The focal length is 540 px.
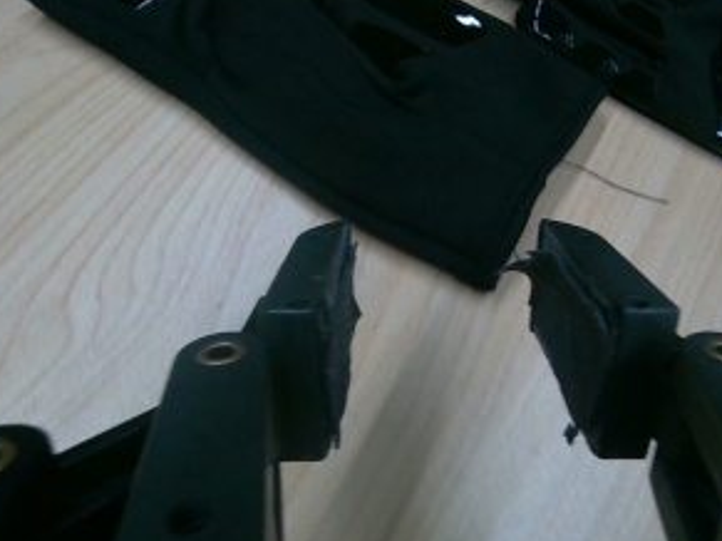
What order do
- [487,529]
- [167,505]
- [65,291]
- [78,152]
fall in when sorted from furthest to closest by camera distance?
[78,152]
[65,291]
[487,529]
[167,505]

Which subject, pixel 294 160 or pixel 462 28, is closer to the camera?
pixel 294 160

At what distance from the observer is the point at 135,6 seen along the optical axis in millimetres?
178

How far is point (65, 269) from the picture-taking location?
15.0 centimetres

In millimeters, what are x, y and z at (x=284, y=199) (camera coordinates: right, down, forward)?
(-22, -21, 162)

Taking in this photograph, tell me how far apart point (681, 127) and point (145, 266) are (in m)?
0.179

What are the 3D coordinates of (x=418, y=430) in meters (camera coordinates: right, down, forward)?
(0.014, 0.040, 0.132)

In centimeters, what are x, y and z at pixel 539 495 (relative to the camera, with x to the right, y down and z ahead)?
(4.3, 5.4, 12.5)

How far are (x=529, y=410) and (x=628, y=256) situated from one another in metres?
0.060

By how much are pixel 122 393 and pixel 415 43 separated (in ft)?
0.447

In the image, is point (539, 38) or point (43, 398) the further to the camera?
point (539, 38)

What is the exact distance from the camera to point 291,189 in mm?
164

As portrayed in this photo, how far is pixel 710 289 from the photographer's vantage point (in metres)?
0.153

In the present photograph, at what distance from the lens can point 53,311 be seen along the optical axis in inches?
5.68

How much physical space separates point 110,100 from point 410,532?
155mm

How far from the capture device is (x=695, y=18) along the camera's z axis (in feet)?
0.612

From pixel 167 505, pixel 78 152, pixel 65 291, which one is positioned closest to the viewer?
pixel 167 505

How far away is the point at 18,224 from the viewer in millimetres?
155

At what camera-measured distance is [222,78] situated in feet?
0.550

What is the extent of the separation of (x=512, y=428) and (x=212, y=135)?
124mm

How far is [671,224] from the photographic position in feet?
0.536

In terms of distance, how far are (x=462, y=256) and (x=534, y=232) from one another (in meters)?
0.029

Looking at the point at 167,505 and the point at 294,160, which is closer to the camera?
the point at 167,505
